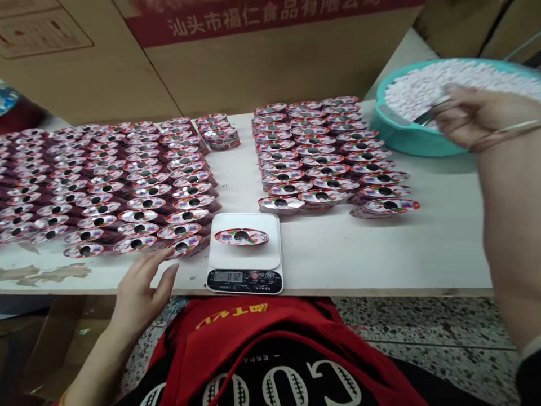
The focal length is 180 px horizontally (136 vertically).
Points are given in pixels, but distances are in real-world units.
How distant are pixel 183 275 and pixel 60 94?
2.431 m

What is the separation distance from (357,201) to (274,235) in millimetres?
203

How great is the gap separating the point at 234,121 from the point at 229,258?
20.66 inches

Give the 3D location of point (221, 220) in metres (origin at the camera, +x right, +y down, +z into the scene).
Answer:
(-0.107, 0.047, 0.361)

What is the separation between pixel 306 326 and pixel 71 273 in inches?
20.90

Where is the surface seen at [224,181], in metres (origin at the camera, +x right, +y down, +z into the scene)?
(-0.122, -0.074, 0.445)

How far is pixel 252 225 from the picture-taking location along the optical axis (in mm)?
359

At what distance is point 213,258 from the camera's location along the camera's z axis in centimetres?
33.5

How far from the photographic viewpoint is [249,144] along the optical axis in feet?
1.629

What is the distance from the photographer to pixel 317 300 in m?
0.417

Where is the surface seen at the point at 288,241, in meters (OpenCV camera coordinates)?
(0.035, 0.107, 0.385)

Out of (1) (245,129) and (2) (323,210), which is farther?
(1) (245,129)

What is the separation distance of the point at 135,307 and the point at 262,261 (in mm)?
209

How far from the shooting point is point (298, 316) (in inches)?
6.86

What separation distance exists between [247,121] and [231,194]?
0.330 m

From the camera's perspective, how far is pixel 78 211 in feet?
1.165

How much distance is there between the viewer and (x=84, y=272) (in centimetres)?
34.4

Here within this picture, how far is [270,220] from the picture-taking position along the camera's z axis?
1.203ft

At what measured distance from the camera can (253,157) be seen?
475 mm
